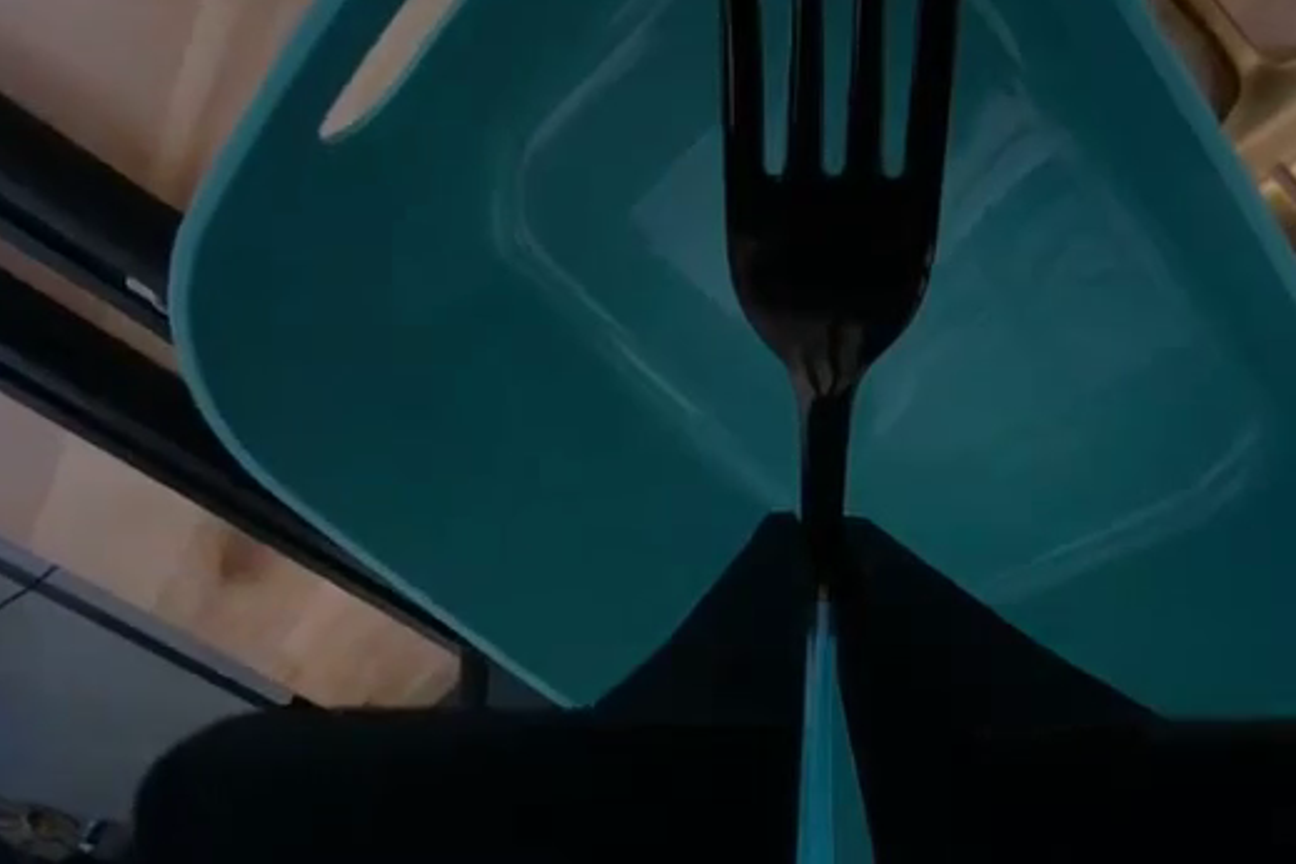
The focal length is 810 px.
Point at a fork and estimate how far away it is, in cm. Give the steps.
Position in the image: (832, 230)
Edge pixels: (732, 279), (925, 279)
Apparent size = 925 - 732 = 193 px
True size ≈ 2.3 cm
Distance from the camera = focal length * true size / apparent size = 810 * 2.3 / 193 = 9.7 cm
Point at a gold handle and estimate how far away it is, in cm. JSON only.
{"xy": [1242, 56], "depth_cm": 14.5}
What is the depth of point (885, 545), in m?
0.09
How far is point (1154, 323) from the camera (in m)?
0.17
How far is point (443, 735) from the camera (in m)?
0.03
